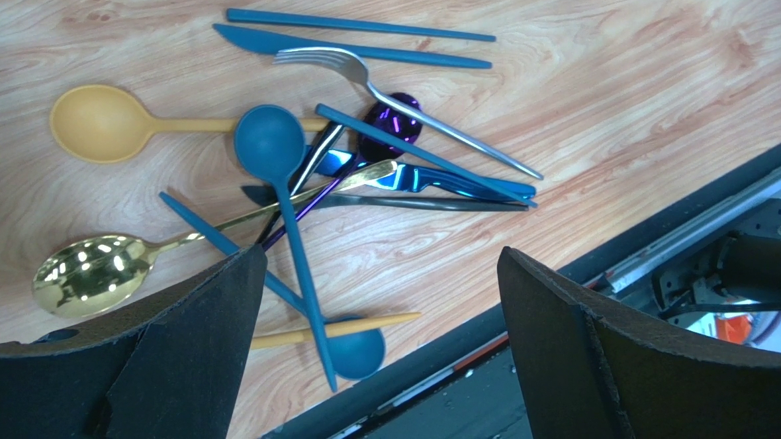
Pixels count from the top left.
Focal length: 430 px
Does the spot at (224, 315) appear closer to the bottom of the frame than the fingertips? Yep.
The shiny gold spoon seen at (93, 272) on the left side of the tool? Yep.
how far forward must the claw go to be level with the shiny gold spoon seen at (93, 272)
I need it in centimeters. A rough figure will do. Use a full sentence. In the gripper's forward direction, the gap from the tips to the shiny gold spoon seen at (93, 272) measures 3 cm.
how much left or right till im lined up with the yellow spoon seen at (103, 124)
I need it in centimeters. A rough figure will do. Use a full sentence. The left-right offset of the yellow spoon seen at (103, 124) with respect to the end effector is 15 cm to the left.
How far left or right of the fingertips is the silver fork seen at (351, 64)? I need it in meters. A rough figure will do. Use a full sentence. The lateral move that lines the hand up with the silver fork seen at (351, 64) is 0.02 m to the left.
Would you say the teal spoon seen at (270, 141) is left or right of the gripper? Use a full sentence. To center on the teal spoon seen at (270, 141), the arm must translate left.
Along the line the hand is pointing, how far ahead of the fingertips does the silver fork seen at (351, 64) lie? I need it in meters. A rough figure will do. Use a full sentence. Projected onto the approach axis, the distance from the fingertips to the silver fork seen at (351, 64) comes to 0.16 m.
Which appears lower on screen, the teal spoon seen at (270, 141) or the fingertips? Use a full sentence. The fingertips are lower in the picture.
